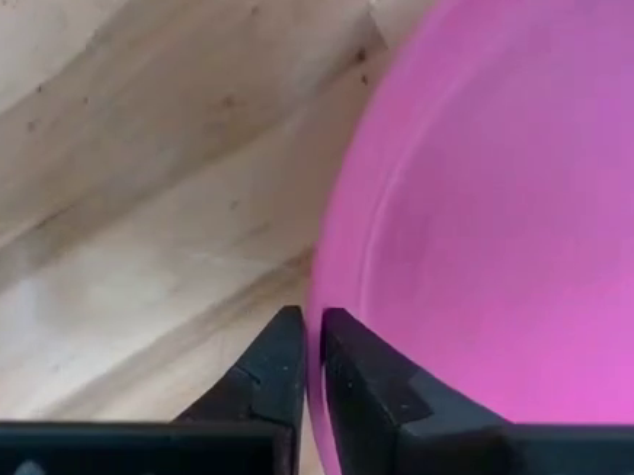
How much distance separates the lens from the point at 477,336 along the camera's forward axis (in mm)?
133

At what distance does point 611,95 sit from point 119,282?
0.138 m

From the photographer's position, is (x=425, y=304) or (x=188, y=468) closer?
(x=188, y=468)

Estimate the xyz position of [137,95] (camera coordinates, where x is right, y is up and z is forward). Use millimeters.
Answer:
(-44, 35, 112)

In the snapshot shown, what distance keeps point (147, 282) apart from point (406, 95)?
0.083 metres

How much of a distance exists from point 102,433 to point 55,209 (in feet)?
0.324

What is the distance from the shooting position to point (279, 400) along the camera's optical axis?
0.063 m

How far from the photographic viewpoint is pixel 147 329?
0.126 m

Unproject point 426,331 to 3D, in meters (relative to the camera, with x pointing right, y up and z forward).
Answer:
(0.029, -0.026, 0.129)

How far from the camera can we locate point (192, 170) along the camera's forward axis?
0.119 meters

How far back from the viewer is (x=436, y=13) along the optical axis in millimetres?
117

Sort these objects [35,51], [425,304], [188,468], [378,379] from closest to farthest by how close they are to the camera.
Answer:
[188,468] < [378,379] < [35,51] < [425,304]

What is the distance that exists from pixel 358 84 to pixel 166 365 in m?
0.092

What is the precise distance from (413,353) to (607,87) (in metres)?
0.085

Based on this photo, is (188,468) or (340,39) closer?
(188,468)

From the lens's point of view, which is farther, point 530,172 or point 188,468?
point 530,172

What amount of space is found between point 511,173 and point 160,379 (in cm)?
11.1

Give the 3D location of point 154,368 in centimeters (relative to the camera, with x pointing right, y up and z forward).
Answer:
(-4.6, -3.7, 12.9)

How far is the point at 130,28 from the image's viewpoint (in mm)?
109

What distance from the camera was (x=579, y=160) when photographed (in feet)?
0.429

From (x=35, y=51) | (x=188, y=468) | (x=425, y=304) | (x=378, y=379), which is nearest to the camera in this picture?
(x=188, y=468)

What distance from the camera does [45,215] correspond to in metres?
0.114

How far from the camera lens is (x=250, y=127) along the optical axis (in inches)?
4.69
